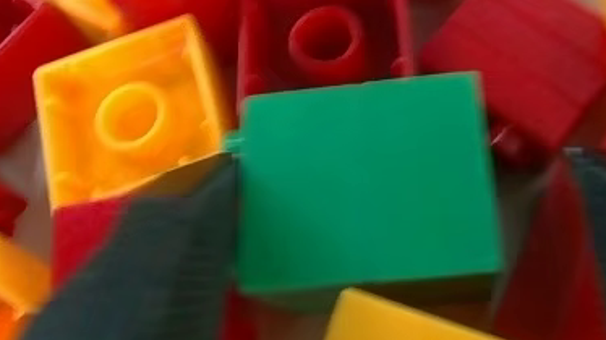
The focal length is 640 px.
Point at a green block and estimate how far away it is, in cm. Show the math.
Pixel: (371, 185)
Edges: (241, 206), (493, 183)
Apparent span = √((493 - 241)² + (206 - 183)²) = 253 px
True span ≈ 3.7 cm
Distance = focal length × true span / apparent span = 640 × 3.7 / 253 = 9.4 cm
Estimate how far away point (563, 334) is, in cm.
9.7
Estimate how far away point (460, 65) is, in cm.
11.2
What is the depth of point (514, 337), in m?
0.10
